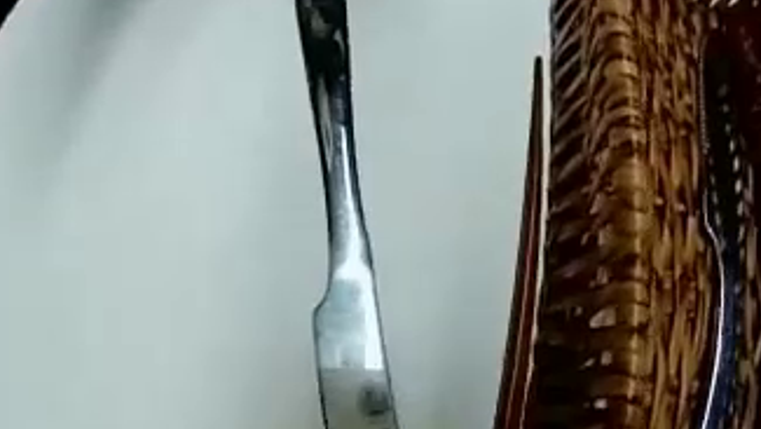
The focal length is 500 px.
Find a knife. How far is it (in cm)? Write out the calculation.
Location: (359, 416)
Edge pixels: (315, 324), (378, 316)
Apparent size = sqrt((378 - 315)^2 + (324 - 316)^2) = 64 px
Physical size ≈ 1.7 cm
Depth = focal length * physical size / apparent size = 500 * 1.7 / 64 = 13.3 cm
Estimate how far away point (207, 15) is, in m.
0.171
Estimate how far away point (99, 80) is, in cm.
16.2
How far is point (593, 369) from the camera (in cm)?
9.4
